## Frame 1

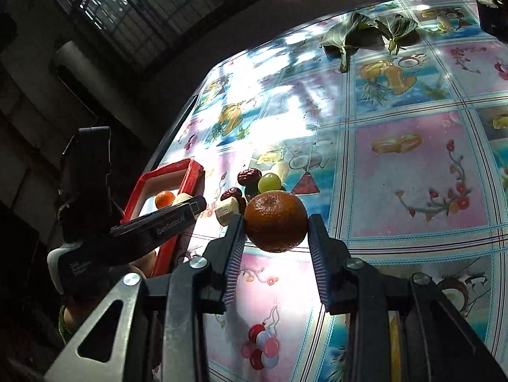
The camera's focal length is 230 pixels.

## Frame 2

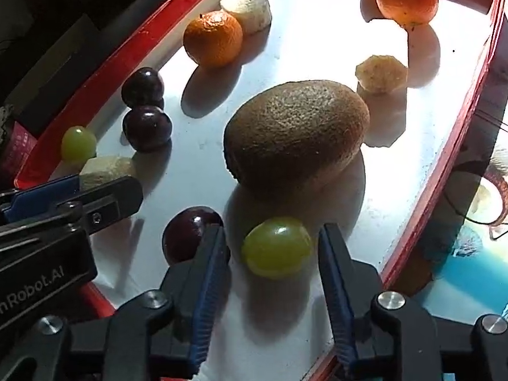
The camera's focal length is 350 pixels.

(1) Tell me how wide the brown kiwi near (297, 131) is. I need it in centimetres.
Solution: Probably around 4.1 centimetres.
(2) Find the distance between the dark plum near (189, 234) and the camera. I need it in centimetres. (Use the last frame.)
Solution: Maybe 13.1 centimetres.
